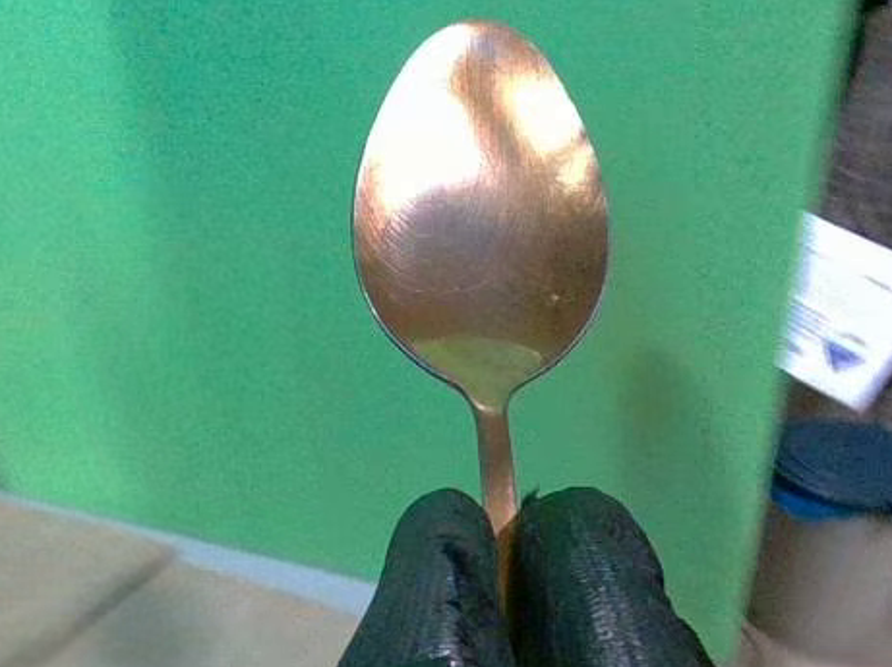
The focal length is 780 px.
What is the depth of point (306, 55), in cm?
22.4
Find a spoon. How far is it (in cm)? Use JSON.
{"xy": [484, 200], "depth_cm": 11.6}
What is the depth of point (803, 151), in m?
0.18
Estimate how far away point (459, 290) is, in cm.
11.6
